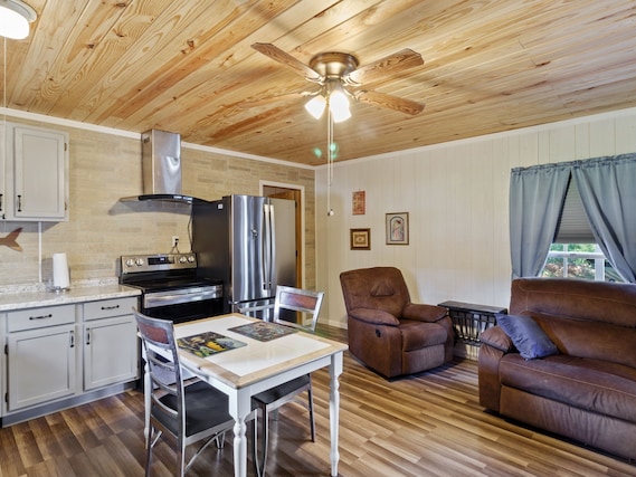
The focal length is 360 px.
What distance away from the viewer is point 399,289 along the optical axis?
429 centimetres

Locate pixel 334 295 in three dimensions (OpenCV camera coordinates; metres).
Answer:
(0.25, 0.87, 5.50)

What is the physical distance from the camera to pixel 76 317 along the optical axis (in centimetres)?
284

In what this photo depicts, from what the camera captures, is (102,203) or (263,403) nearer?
(263,403)

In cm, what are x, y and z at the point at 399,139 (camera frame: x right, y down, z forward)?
(92, -113, 413)

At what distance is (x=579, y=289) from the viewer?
3.10m

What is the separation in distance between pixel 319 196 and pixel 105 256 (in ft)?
10.4

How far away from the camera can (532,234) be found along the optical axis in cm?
365

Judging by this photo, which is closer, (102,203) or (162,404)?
(162,404)

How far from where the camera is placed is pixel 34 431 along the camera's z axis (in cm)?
253

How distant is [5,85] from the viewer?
2.51 metres

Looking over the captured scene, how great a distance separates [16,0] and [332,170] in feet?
13.9

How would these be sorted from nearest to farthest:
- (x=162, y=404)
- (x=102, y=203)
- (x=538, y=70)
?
(x=162, y=404) → (x=538, y=70) → (x=102, y=203)

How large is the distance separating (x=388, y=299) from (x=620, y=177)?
7.82 ft

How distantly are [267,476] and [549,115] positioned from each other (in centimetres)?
371

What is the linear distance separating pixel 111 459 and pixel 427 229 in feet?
12.5

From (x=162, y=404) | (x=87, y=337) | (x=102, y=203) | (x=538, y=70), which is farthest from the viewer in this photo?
(x=102, y=203)

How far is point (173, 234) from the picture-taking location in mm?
4074

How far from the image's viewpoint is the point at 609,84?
2.67 meters

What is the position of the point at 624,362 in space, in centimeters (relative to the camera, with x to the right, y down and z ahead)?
(222, 90, 271)

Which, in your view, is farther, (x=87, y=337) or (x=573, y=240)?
(x=573, y=240)

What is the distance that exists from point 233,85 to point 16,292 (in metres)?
2.54

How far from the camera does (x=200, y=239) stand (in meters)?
4.11
